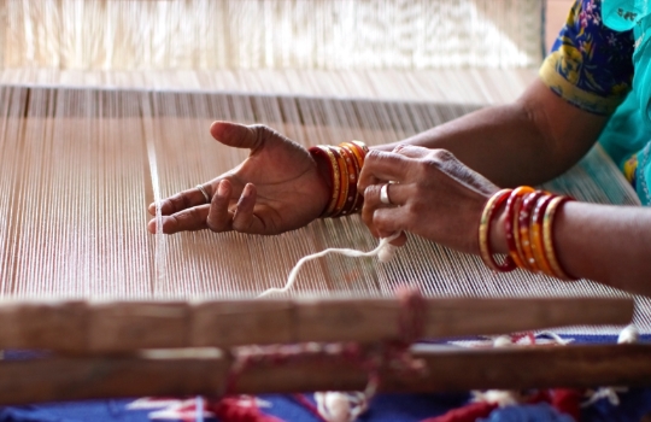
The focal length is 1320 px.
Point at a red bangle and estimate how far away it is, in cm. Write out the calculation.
Location: (550, 236)
Edge pixels: (551, 200), (558, 277)
Apparent size = √((558 − 551)² + (277 − 200)²) = 77 px
True size ≈ 6.5 cm
Distance = focal length × true size ÷ apparent size = 1320 × 6.5 ÷ 77 = 111.4 cm
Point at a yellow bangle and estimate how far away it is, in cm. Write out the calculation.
Location: (487, 233)
Edge pixels: (492, 195), (493, 270)
Apparent size = √((493 − 492)² + (270 − 195)²) = 75 px
True size ≈ 6.4 cm
Distance = focal length × true size ÷ apparent size = 1320 × 6.4 ÷ 75 = 112.6 cm
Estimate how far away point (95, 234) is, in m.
1.295
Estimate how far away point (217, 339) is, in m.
0.925
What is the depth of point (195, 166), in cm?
145.3
